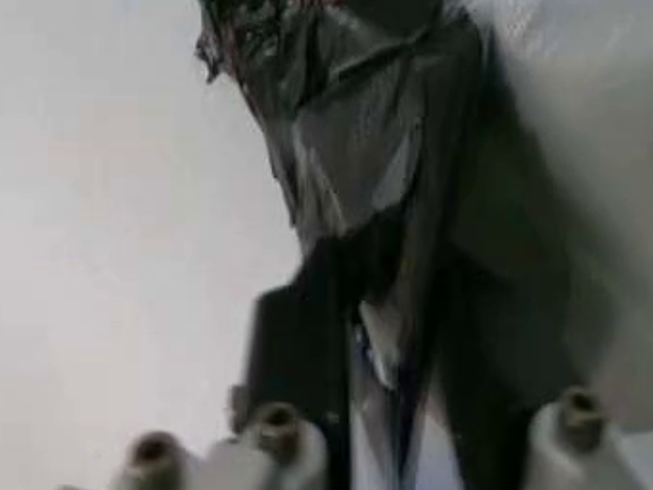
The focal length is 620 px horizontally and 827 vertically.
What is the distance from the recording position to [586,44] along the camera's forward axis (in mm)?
127

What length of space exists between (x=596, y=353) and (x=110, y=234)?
0.163m

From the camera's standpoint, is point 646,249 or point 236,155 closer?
point 646,249

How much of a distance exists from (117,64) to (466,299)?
0.126 metres

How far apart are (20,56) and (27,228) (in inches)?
2.27

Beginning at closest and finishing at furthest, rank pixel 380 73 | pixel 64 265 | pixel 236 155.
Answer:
pixel 380 73 → pixel 236 155 → pixel 64 265

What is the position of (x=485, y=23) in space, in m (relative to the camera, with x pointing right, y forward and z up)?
(0.033, 0.130, 0.034)

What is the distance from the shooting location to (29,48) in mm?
198

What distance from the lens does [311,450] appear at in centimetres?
8.5

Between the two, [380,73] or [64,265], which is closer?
[380,73]

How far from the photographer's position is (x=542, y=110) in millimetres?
130

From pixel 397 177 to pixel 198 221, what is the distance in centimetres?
10.3

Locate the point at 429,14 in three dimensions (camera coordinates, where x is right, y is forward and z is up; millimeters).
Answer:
(19, 119, 33)

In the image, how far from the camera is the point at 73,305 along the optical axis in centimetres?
24.9

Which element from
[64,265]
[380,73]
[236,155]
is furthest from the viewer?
[64,265]

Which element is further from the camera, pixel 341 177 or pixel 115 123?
pixel 115 123

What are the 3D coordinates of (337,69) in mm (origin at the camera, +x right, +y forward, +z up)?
(2, 125, 26)

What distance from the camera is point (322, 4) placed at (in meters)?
0.127

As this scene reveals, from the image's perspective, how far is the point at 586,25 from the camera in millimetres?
128

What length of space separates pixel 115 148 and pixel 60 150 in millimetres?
24

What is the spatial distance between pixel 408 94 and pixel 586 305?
6.1cm

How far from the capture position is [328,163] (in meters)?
0.124

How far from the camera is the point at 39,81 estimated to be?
7.99 inches
